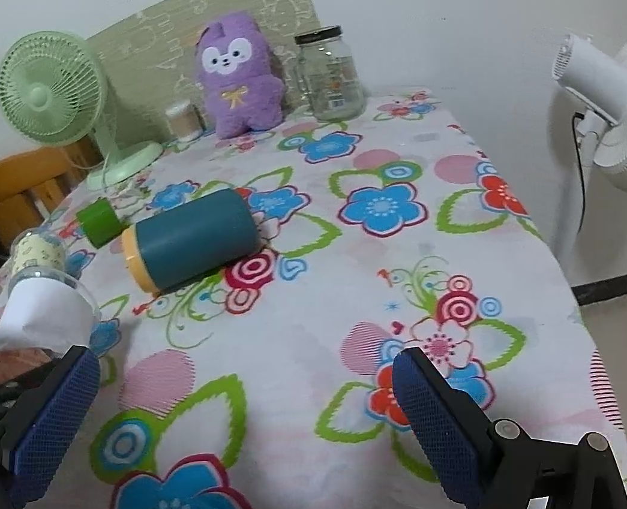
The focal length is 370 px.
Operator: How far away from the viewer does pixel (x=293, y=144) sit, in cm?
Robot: Maybe 50.4 centimeters.
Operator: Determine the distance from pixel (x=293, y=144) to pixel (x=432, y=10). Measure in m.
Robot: Roughly 0.378 meters in a straight line.
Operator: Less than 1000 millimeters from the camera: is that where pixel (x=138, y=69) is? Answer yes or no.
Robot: Yes.
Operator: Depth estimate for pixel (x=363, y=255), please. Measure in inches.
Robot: Estimated at 11.2 inches.
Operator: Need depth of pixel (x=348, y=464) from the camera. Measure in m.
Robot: I'd say 0.160 meters.
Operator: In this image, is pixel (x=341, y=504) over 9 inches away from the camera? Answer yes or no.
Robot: No.
